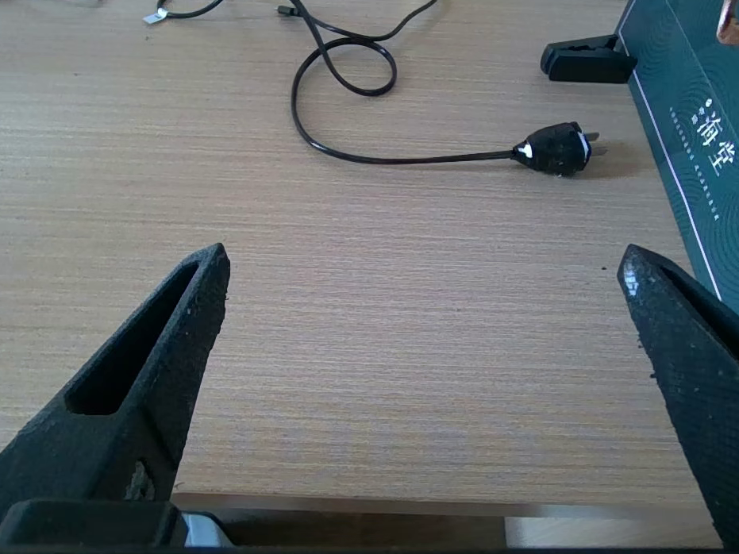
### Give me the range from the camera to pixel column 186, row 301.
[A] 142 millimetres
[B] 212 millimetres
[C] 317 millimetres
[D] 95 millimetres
D

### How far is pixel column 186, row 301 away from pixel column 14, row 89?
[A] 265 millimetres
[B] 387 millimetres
B

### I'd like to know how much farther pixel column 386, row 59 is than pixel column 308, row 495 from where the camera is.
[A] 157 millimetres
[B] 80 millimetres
A

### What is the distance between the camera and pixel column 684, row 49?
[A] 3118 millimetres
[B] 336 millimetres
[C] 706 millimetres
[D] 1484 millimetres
B

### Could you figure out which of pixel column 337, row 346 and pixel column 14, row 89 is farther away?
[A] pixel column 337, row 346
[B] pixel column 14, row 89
B

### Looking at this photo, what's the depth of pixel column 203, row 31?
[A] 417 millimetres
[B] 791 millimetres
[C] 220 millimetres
A

